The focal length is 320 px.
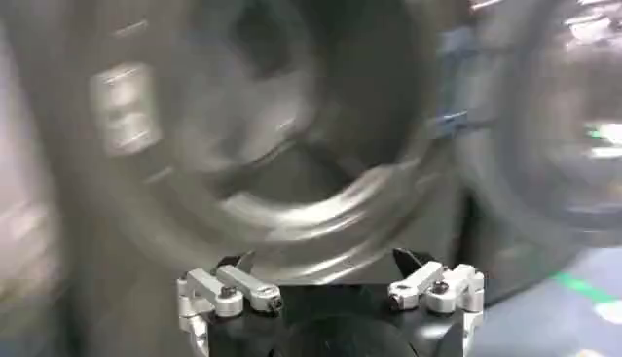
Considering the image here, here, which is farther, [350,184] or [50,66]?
[350,184]

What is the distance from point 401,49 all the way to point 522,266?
0.698 meters

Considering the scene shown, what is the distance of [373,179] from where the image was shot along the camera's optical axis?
0.554 metres

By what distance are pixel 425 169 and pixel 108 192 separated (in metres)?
0.452

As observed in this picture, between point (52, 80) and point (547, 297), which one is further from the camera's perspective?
point (547, 297)

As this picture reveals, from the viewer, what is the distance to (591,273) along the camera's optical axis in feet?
3.093

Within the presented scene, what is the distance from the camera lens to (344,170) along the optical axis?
0.541 metres

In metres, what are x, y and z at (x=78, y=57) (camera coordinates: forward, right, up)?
(0.300, -0.217, 0.113)

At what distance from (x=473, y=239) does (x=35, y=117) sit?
823 millimetres

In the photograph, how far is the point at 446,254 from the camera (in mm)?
739

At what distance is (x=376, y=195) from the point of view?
0.550m

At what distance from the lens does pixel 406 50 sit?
18.69 inches

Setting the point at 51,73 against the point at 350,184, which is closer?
the point at 51,73

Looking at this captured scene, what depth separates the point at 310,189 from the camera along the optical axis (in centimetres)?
51.5

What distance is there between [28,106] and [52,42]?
0.073 meters

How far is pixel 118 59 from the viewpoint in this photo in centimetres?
31.6

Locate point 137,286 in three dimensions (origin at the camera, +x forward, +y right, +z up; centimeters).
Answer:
(41.7, -22.7, -14.1)
